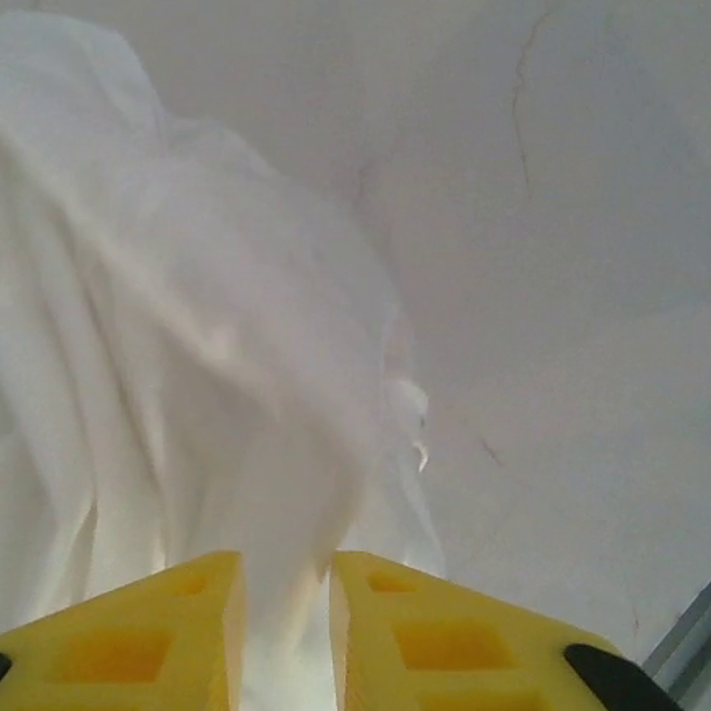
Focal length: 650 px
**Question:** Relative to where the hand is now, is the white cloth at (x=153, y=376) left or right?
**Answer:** left

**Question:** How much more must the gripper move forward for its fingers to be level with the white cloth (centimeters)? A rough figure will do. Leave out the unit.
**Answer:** 7

